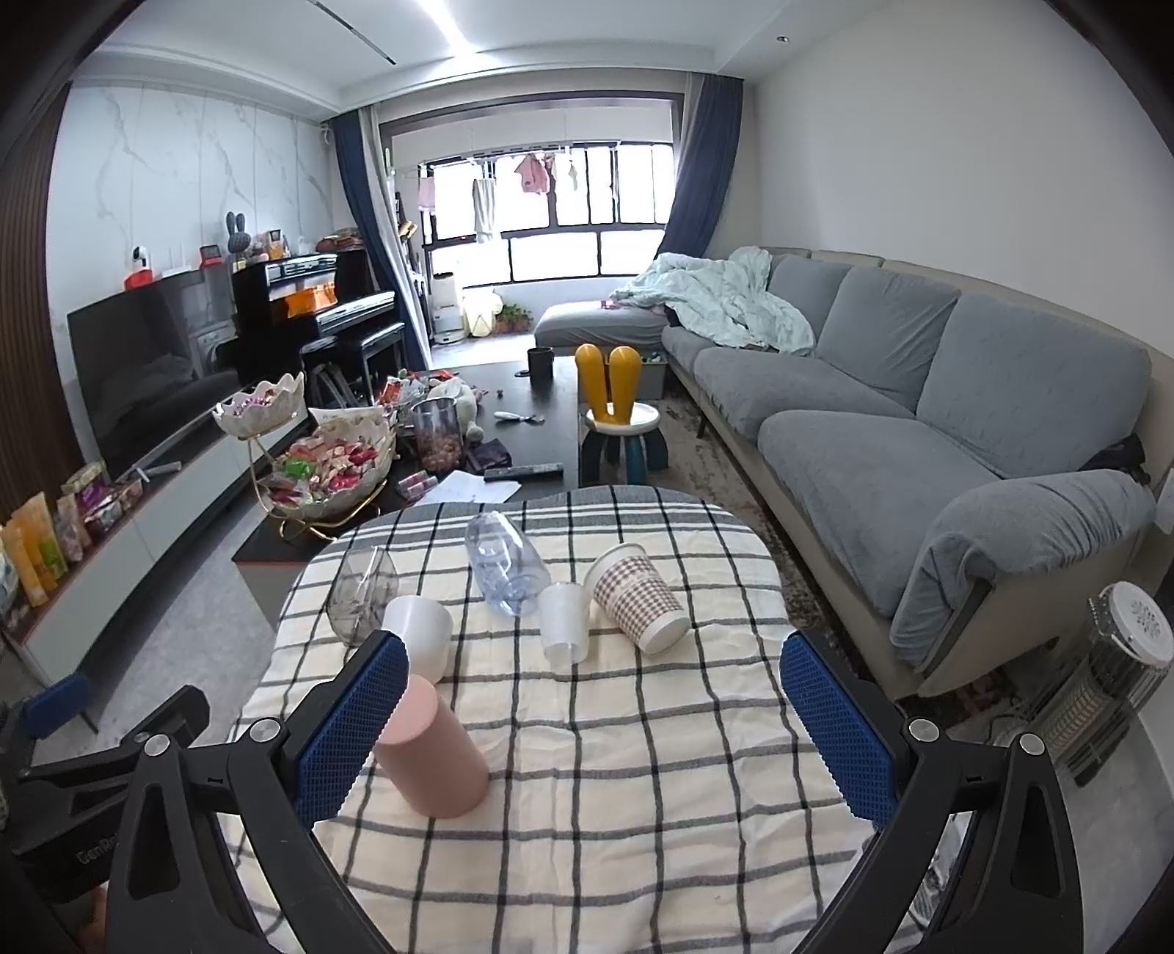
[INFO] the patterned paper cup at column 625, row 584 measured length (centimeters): 10.5
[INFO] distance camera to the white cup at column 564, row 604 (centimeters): 40.5
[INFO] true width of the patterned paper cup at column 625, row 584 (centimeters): 5.8
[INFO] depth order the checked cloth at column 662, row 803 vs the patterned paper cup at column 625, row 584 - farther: patterned paper cup
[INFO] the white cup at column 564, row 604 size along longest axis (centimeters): 8.1
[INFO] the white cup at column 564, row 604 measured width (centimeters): 4.3
